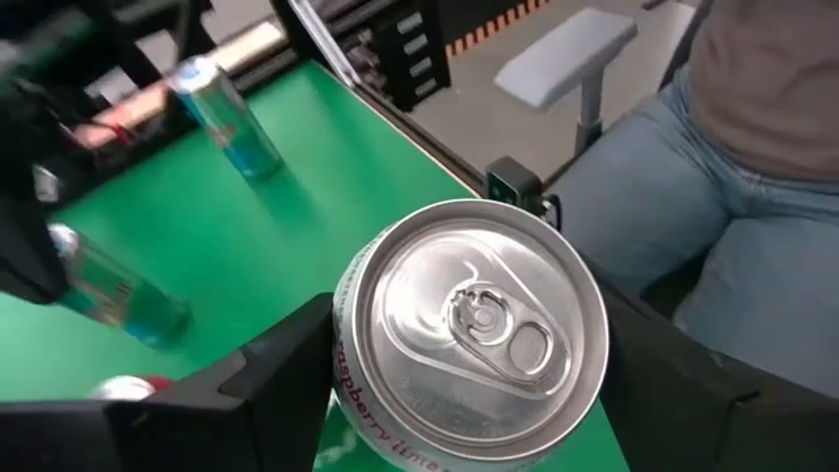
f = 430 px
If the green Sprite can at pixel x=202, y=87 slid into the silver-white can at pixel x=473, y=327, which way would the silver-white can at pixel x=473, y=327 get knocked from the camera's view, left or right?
right
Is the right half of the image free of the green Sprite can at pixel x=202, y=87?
yes
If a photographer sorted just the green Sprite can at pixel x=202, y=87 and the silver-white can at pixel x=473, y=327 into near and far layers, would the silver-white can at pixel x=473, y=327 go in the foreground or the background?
the foreground
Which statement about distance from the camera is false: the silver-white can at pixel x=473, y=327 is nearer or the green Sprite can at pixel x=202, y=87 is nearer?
the green Sprite can is nearer
